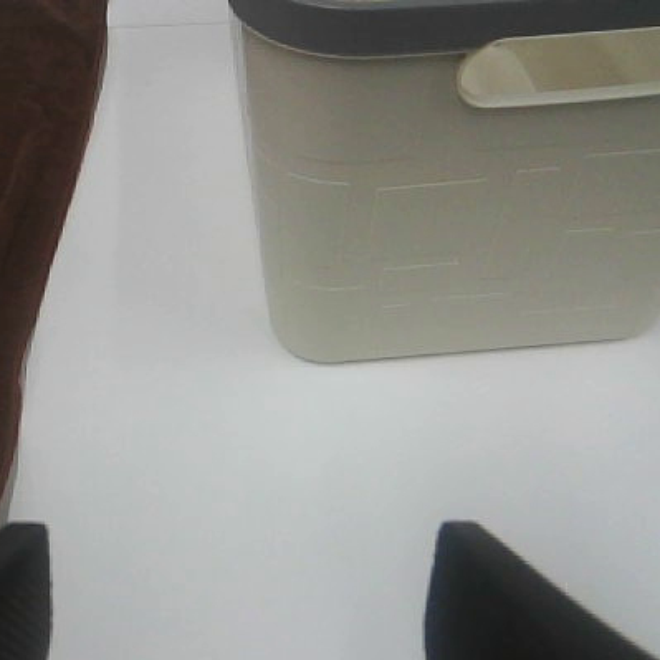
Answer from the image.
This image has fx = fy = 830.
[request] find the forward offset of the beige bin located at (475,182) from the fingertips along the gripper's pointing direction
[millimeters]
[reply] 257 millimeters.
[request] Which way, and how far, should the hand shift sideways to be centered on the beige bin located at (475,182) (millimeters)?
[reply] My estimate is 107 millimeters to the right.
